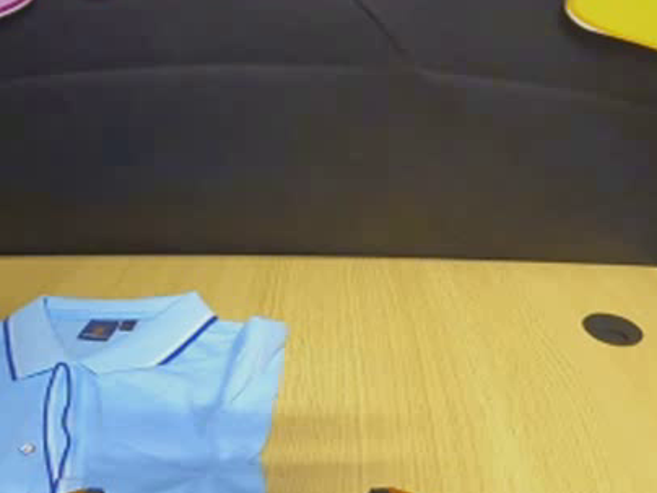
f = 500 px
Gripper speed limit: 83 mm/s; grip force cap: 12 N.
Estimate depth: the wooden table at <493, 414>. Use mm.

303

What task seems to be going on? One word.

Folding

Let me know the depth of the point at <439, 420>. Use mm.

298

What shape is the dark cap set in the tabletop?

Round

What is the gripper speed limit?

83 mm/s

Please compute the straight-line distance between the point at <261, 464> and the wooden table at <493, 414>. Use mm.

162

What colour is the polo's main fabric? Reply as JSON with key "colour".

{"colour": "light blue"}

